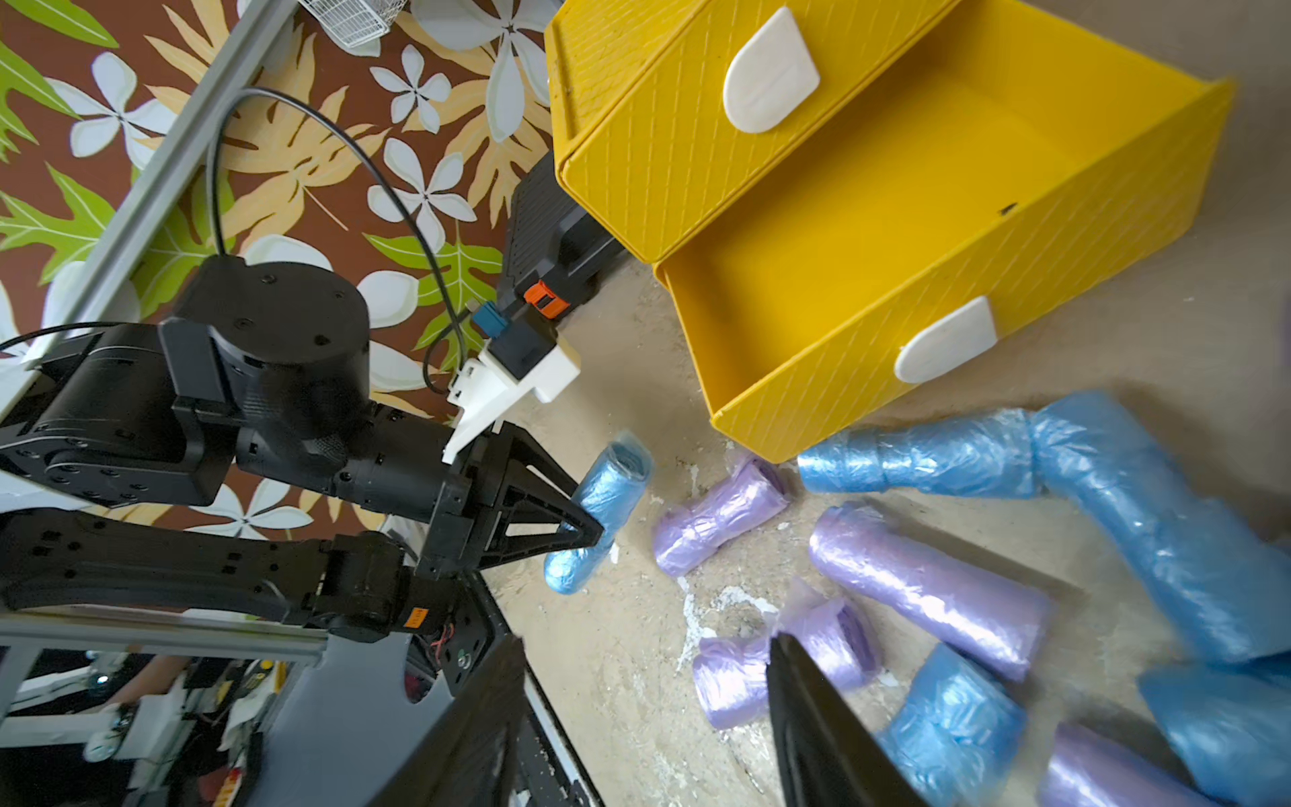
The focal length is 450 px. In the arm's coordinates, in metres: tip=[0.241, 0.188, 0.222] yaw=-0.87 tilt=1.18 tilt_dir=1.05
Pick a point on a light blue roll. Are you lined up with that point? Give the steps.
Light blue roll: pixel (952, 738)
Spot straight below the gripper: (896, 701)
Gap right in the picture ≈ 0.021 m
Gap up in the picture ≈ -0.014 m
Picture right, in the arm's axes = (cos(yaw), sin(yaw)) = (cos(-0.87), sin(-0.87)) = (0.645, -0.764)
Picture up, in the arm's axes = (-sin(yaw), cos(yaw)) = (0.764, 0.645)
Move = gap right × picture right + gap up × picture up = 0.021 × (0.645, -0.764) + (-0.014) × (0.764, 0.645) = (0.003, -0.025) m
New position = tip + move = (0.241, 0.188) + (0.003, -0.025) = (0.244, 0.163) m
Distance to move = √(0.003² + (-0.025)²) = 0.025 m
Lined up (within 0.02 m)? 0.025 ≥ 0.02, so no
